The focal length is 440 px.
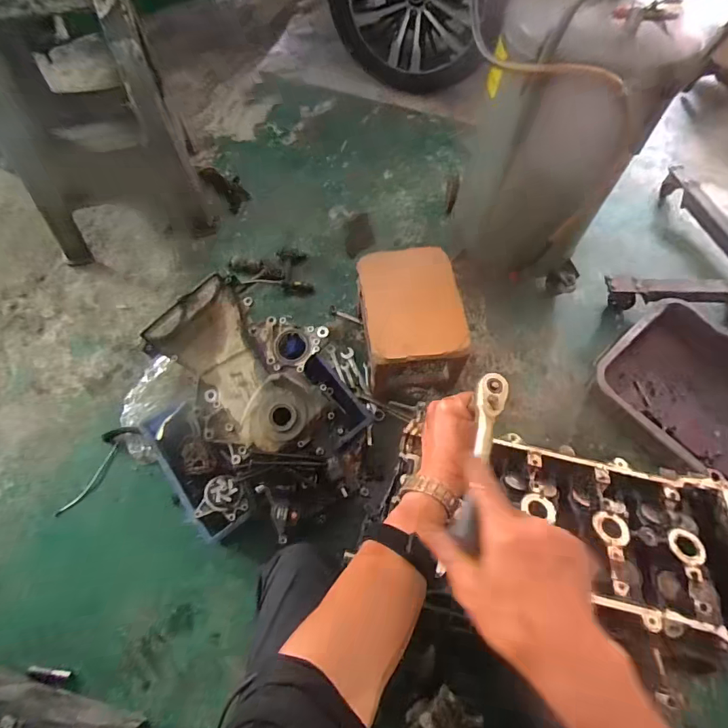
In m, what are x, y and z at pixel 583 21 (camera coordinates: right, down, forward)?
(0.398, -0.620, 0.791)

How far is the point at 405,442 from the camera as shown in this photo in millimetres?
569

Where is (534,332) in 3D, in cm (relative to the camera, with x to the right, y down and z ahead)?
(49.3, -9.1, 126.5)

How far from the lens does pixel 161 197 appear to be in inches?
50.25

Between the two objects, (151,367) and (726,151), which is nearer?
(151,367)

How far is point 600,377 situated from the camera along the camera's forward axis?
3.630 ft

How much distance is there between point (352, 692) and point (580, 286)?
1.203 m

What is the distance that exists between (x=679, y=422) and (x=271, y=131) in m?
1.587

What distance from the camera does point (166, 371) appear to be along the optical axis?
3.480ft

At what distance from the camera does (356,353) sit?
1209mm

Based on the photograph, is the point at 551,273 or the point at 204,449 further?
the point at 551,273

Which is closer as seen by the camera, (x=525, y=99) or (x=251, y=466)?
(x=251, y=466)

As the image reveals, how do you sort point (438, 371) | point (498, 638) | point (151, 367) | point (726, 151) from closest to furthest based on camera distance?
point (498, 638)
point (151, 367)
point (438, 371)
point (726, 151)

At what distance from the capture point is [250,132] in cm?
170.4

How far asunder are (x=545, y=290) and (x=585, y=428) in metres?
0.396

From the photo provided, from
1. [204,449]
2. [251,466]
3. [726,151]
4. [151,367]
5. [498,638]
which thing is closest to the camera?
[498,638]

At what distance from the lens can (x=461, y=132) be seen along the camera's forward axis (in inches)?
73.45

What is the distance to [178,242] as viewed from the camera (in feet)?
4.377

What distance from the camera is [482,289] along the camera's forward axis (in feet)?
4.355

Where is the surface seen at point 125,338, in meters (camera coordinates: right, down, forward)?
(-0.656, -0.070, 1.203)

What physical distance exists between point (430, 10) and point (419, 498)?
176.0 centimetres

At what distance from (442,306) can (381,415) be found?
0.315 m

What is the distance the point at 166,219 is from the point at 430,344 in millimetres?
899
